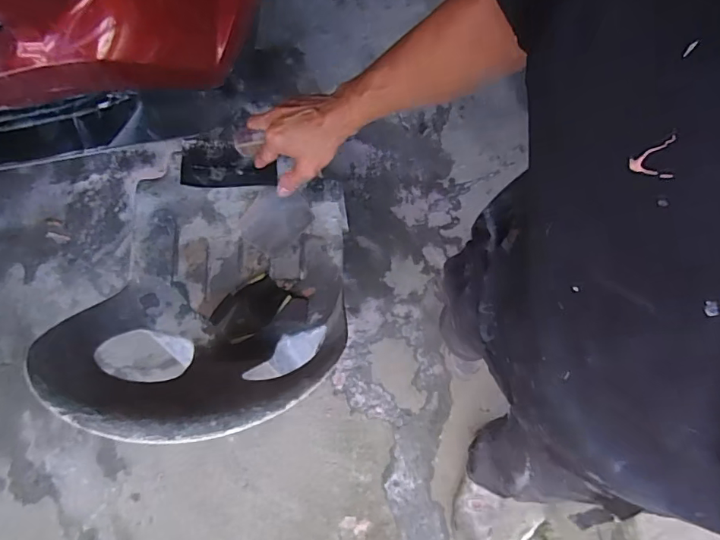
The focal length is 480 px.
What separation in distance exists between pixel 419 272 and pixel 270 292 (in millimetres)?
574

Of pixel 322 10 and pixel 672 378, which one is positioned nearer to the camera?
pixel 672 378

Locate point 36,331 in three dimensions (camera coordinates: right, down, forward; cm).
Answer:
(-84.8, 16.2, 125.9)

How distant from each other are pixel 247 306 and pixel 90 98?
21.19 inches

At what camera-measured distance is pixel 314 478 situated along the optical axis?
1242 millimetres

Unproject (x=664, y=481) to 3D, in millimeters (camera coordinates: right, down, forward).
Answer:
(176, 122, 277)

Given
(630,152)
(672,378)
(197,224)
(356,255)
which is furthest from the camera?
(356,255)

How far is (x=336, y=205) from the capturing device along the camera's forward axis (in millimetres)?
930

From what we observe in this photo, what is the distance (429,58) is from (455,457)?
110.1cm

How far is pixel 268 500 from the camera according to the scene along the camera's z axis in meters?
1.22

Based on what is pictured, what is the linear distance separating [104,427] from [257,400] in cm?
15.4

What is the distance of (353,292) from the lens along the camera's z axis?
4.451 ft

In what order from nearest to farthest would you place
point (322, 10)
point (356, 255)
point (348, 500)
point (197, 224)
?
point (197, 224)
point (348, 500)
point (356, 255)
point (322, 10)

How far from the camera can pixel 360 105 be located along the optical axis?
0.49 meters

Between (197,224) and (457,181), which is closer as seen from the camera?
(197,224)

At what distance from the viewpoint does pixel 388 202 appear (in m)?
1.41

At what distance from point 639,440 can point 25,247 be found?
1.49 meters

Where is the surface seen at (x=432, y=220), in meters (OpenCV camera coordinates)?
(0.213, -0.146, 1.406)

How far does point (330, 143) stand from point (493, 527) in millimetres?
1070

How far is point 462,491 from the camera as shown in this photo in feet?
3.97

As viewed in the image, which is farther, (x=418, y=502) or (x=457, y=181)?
(x=457, y=181)

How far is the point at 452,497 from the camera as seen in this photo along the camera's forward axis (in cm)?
124.0

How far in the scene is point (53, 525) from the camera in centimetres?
118.2
